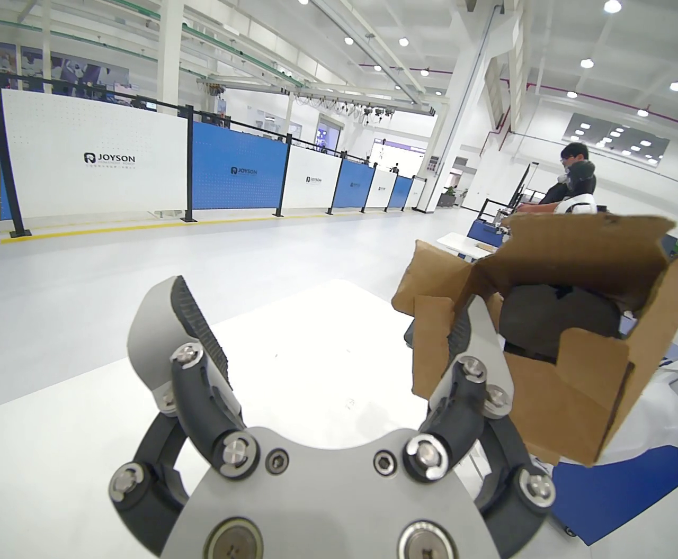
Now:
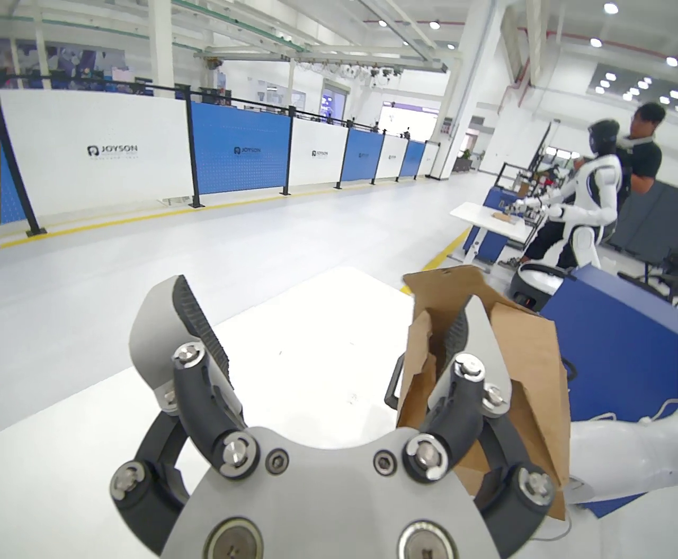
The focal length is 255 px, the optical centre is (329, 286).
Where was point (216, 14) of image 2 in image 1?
[222, 44]
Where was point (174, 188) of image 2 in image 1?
[168, 200]
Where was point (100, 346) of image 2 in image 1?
[75, 354]
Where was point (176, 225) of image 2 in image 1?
[166, 237]
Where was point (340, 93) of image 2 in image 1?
[335, 128]
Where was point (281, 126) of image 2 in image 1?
[278, 151]
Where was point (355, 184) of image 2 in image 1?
[345, 211]
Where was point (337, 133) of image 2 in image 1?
[331, 162]
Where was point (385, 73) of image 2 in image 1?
[378, 112]
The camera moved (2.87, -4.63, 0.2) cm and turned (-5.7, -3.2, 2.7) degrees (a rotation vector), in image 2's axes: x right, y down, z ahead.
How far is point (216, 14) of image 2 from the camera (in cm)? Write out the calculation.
Same point in image 1: (222, 44)
Lens distortion: too large to triangulate
Depth: about 394.3 cm
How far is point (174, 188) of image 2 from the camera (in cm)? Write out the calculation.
Same point in image 1: (168, 200)
Lens distortion: small
Without the rotation = (168, 200) rotated by (5.7, 3.2, -2.7) degrees = (177, 182)
Shift in y = 182 - 188 = -6 px, too small to triangulate
Depth: about 264.6 cm
